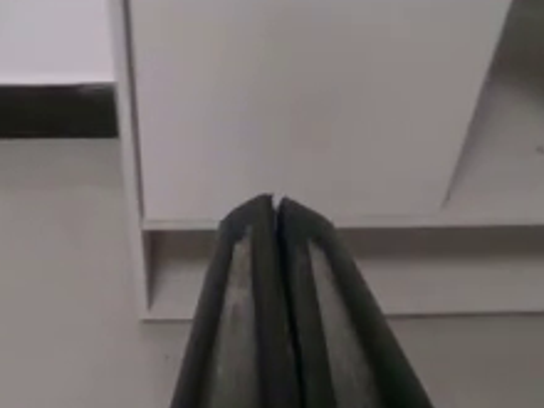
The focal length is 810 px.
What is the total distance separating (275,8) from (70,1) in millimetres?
391

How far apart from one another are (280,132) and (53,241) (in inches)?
14.52

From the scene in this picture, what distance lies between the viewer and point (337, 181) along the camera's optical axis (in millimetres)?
710

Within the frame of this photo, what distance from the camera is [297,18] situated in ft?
1.933

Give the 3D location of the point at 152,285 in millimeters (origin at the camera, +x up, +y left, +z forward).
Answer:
(-83, 123, 815)

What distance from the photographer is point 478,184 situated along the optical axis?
0.803 metres

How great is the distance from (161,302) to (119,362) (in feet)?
0.245

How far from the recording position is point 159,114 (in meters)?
0.634

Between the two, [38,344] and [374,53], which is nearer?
[374,53]

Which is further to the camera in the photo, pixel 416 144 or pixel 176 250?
pixel 176 250

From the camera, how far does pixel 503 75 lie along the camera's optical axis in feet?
3.000

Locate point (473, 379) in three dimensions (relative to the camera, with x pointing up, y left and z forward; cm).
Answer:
(-18.1, -20.5, 84.3)

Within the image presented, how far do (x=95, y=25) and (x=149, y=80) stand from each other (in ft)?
1.101

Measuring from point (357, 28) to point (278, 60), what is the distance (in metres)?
0.061

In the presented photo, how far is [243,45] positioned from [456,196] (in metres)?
0.290

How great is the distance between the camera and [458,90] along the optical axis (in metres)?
0.655

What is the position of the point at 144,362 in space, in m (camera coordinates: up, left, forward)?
(-0.162, 0.132, 0.818)

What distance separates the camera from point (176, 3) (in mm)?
567

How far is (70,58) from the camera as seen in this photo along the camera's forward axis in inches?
37.04

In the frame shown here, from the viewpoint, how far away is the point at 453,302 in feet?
2.859

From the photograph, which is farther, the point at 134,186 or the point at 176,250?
the point at 176,250
